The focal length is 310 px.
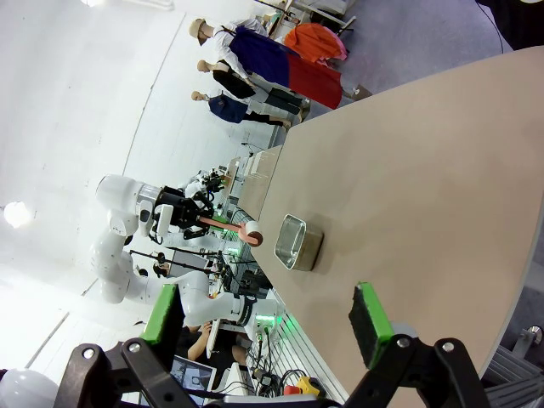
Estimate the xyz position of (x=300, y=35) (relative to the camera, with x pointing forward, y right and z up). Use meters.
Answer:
(3.086, 0.301, 1.959)

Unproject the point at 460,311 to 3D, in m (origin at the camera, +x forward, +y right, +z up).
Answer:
(0.324, 0.236, -0.130)

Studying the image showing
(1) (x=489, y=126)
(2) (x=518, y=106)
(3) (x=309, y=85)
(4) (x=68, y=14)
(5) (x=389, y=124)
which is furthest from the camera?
(4) (x=68, y=14)

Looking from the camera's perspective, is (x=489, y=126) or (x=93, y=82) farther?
(x=93, y=82)

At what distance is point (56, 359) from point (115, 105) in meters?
3.684

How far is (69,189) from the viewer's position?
163.58 inches

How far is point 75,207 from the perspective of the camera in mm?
4229

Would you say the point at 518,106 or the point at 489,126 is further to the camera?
the point at 489,126

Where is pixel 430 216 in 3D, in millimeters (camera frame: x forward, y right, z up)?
(431, 241, -12)

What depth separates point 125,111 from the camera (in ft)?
13.904

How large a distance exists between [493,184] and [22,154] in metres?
5.708

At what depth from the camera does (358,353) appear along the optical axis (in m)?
0.486

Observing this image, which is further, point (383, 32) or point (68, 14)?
point (68, 14)

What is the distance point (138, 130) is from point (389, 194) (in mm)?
4620

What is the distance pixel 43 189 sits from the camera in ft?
13.184

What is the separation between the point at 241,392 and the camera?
48.00 inches

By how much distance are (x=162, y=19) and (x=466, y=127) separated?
520.7 cm

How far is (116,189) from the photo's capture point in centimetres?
70.9

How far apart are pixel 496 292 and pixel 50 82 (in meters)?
5.677

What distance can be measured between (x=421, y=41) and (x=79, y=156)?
478.5 cm

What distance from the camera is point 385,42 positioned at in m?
2.596

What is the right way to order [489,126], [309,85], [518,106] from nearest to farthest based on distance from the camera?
1. [518,106]
2. [489,126]
3. [309,85]

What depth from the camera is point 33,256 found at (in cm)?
410.0
